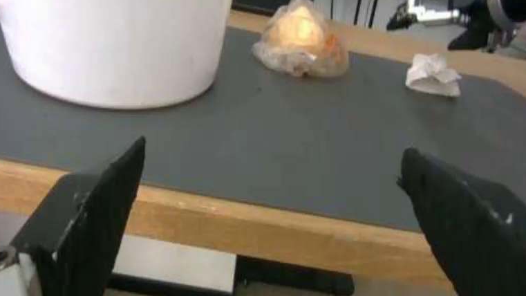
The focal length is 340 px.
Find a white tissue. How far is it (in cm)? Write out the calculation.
Pixel: (430, 75)
Endpoints: (409, 69), (460, 78)
Size in the image = √((460 − 409)² + (78 − 69)²) = 52 px
Physical size ≈ 6.4 cm
Depth = focal length × physical size ÷ size in the image = 340 × 6.4 ÷ 52 = 41.8 cm
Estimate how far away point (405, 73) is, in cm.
50.4
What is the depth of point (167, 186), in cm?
21.0
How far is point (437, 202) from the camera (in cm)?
10.7
